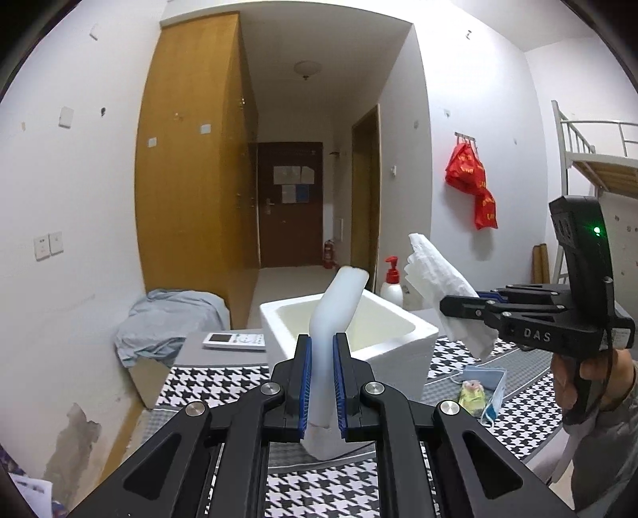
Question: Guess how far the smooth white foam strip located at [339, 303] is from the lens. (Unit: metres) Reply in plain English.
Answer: The smooth white foam strip located at [339, 303] has a depth from the camera of 0.14 meters.

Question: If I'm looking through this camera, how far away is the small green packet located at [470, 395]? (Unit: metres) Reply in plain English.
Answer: By my estimate, the small green packet located at [470, 395] is 0.31 meters from the camera.

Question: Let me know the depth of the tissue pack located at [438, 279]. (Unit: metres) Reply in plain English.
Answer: Along the camera's viewing axis, the tissue pack located at [438, 279] is 0.21 meters out.

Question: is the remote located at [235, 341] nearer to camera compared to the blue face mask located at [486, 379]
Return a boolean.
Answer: false

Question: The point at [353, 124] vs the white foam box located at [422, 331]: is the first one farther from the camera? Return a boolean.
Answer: true

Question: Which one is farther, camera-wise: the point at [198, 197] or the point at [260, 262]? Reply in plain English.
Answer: For the point at [198, 197] versus the point at [260, 262], the deeper object is the point at [260, 262].

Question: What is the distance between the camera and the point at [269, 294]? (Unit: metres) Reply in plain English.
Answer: The picture puts the point at [269, 294] at a depth of 2.90 meters.

